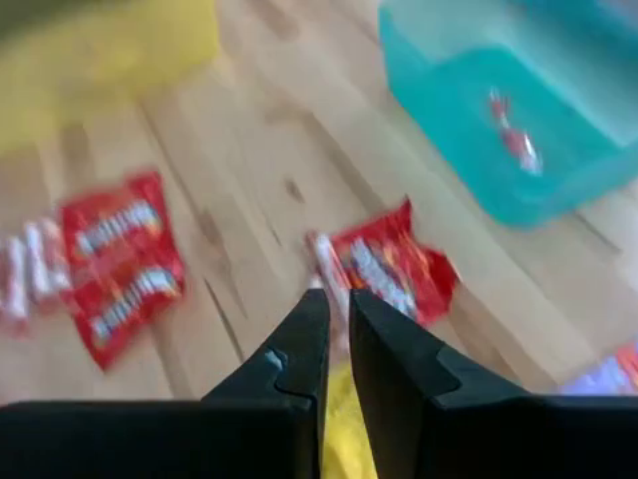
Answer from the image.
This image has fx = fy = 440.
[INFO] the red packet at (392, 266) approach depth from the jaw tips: 144 mm
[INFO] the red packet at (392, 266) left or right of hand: right
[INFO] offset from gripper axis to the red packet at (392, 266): right by 41 mm; down by 52 mm
